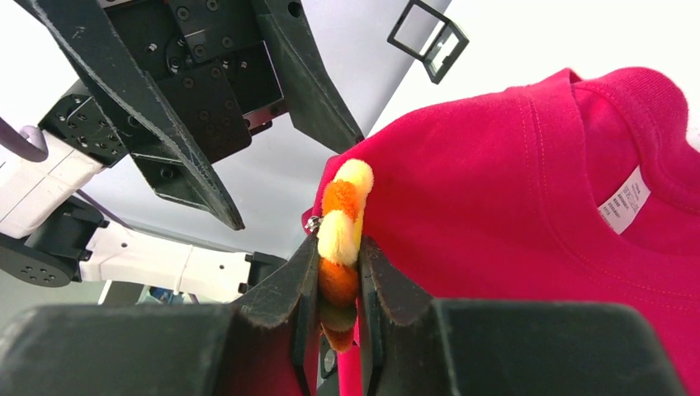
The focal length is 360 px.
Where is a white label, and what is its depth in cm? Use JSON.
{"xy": [621, 208], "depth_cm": 17.8}
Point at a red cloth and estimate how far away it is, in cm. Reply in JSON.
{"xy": [499, 165], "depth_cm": 15.9}
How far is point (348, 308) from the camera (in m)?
0.113
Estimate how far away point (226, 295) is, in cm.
47.8
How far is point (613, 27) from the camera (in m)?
0.275
